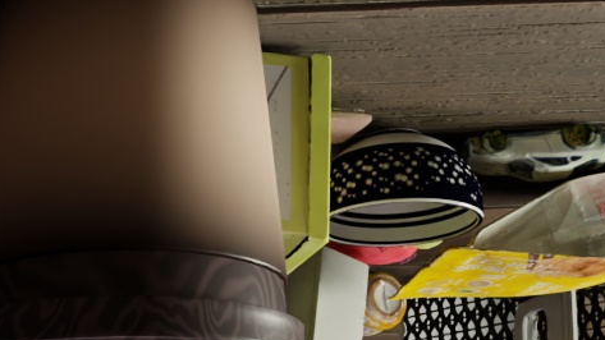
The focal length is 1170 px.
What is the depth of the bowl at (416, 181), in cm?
84.5
